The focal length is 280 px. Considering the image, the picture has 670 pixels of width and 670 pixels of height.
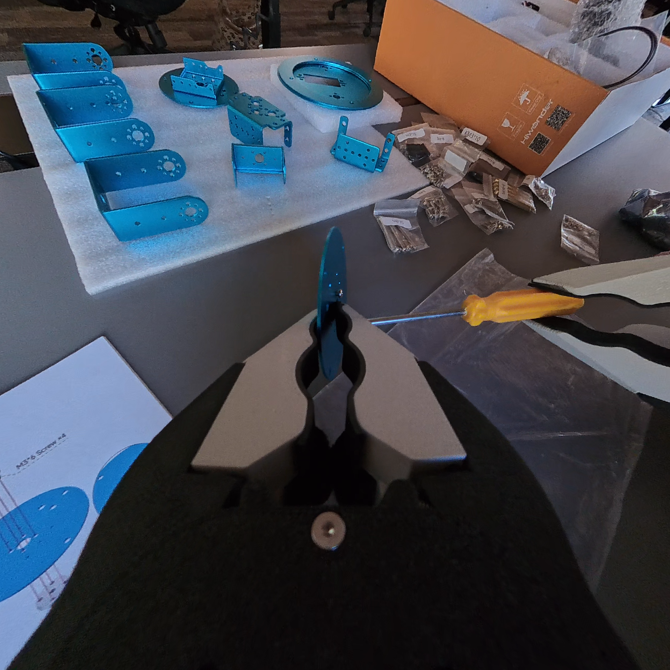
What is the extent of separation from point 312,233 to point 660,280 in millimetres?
209

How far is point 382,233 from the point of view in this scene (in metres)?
0.251

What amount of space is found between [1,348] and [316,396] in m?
0.182

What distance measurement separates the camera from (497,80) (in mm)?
306

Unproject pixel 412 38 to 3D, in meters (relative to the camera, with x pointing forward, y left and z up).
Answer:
(0.349, -0.095, 0.365)

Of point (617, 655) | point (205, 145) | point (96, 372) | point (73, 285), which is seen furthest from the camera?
point (205, 145)

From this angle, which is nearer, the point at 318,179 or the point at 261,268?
the point at 261,268

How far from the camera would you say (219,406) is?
79mm

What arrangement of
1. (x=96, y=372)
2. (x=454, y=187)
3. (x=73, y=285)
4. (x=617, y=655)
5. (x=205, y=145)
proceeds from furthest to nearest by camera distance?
(x=454, y=187) > (x=205, y=145) > (x=73, y=285) > (x=96, y=372) > (x=617, y=655)

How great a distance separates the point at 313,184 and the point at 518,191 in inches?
8.85

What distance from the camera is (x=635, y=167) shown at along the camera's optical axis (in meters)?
0.387

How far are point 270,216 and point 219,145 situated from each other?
4.09 inches

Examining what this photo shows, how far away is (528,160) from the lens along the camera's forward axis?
0.321 meters

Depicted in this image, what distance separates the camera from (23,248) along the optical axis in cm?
19.2

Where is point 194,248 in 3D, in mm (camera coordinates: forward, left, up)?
(209, 104, 63)

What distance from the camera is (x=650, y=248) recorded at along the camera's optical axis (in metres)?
0.305

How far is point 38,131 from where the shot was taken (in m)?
0.240

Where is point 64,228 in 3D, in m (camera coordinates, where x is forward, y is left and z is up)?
(0.201, 0.193, 0.075)

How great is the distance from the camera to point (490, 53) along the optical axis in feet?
0.982

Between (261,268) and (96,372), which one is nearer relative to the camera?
(96,372)

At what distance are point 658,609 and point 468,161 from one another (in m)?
0.351

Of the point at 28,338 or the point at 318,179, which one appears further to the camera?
the point at 318,179

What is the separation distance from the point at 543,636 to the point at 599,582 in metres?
0.185
